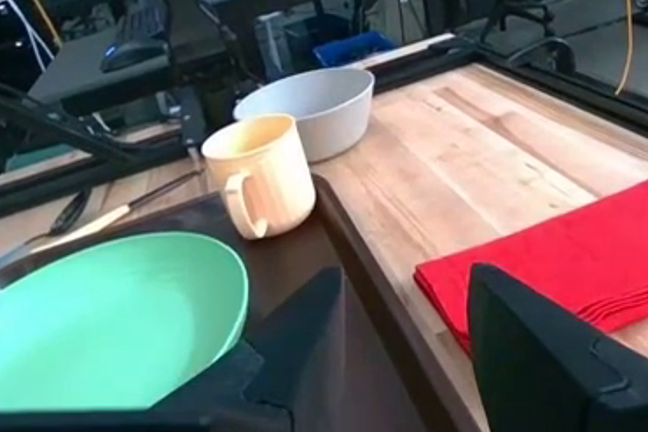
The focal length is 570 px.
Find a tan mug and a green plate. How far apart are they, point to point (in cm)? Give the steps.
Tan mug: pixel (287, 188), depth ≈ 49.3 cm
Green plate: pixel (107, 327), depth ≈ 45.0 cm
Gap in the image plane ≈ 17.8 cm
Depth gap = 49.3 - 45.0 = 4.3 cm
Straight-line distance = √(gap in the image plane² + depth gap²) = √(17.8² + 4.3²) = 18.3 cm
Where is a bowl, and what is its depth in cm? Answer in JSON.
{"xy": [325, 95], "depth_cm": 72.2}
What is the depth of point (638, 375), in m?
0.06
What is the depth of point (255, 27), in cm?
105.6
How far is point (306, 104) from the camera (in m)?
0.73
